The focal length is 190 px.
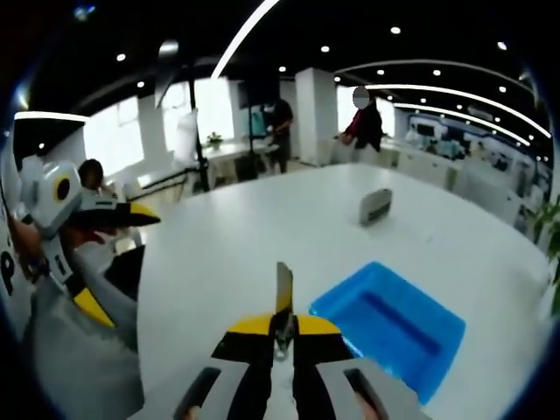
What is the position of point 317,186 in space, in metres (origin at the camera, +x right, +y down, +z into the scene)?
(0.130, -0.133, 0.684)

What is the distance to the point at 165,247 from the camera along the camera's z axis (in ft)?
1.245

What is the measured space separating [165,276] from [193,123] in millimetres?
646

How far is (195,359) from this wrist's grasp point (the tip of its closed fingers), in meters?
0.161

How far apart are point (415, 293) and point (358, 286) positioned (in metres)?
0.082

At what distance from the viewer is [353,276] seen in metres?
0.219

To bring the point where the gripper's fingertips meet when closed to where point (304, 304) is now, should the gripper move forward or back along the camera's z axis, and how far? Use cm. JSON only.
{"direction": "forward", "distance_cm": 12.1}

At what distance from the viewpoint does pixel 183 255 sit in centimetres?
35.3

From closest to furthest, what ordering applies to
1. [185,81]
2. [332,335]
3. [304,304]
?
[332,335] → [304,304] → [185,81]

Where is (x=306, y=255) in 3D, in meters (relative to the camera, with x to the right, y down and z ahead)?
(0.045, 0.063, 0.341)

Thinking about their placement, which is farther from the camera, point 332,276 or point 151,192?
point 151,192

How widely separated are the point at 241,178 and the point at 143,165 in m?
2.936

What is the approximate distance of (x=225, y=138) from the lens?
4.027 meters

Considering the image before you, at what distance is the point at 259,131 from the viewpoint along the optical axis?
169.1 centimetres

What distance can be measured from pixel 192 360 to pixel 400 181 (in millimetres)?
975

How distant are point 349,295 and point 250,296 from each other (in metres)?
0.144

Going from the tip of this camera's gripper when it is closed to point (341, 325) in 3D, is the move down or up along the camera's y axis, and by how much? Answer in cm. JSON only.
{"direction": "down", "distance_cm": 7.3}

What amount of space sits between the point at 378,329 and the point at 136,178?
506.9 centimetres

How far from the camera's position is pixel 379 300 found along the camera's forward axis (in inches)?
8.89

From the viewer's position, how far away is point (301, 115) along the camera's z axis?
12.249 feet

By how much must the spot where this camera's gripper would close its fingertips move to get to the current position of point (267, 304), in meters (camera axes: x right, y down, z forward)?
(-0.026, 0.057, 0.122)

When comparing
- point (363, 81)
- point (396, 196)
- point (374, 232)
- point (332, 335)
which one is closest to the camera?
point (332, 335)

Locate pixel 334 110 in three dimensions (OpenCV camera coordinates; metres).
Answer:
(1.160, -2.492, 3.499)

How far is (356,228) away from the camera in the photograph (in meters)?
0.411

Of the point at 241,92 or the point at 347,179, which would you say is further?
the point at 241,92

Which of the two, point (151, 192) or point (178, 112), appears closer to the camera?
point (178, 112)

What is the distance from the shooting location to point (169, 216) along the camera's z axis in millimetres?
530
